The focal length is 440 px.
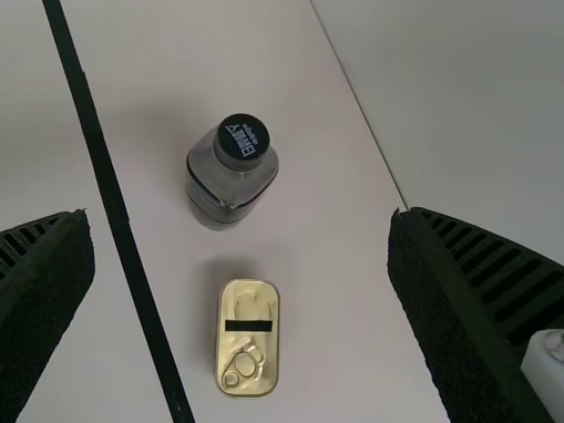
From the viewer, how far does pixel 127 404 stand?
395 mm

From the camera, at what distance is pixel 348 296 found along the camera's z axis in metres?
0.474

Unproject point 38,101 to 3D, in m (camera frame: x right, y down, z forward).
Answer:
(-0.257, -0.116, 0.446)

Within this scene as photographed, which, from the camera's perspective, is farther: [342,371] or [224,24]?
[224,24]

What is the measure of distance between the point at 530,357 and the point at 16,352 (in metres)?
0.086

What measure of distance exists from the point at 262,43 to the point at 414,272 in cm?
49.3

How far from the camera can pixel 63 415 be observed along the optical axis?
1.246 ft

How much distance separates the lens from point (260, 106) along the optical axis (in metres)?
0.510

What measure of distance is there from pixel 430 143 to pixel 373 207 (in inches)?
3.88

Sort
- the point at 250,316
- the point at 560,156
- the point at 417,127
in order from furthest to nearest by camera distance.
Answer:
the point at 417,127, the point at 250,316, the point at 560,156

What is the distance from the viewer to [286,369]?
438 millimetres

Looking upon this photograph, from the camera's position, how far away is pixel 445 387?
8.3 cm

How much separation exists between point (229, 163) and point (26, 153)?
0.251 m

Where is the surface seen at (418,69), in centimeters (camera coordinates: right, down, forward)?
(13.8, -14.4, 43.7)

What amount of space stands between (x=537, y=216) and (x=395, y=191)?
17.6 centimetres

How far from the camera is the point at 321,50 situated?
554 millimetres

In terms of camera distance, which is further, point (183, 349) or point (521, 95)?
point (183, 349)

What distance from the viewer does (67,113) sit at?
1.477 feet

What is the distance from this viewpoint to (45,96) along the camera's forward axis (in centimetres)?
44.9

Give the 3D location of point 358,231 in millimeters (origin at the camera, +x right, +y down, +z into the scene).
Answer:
(86, 23, 498)

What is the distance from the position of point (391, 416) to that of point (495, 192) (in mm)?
247

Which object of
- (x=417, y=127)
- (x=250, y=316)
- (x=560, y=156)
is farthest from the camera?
(x=417, y=127)

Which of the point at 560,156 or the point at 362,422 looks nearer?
the point at 560,156
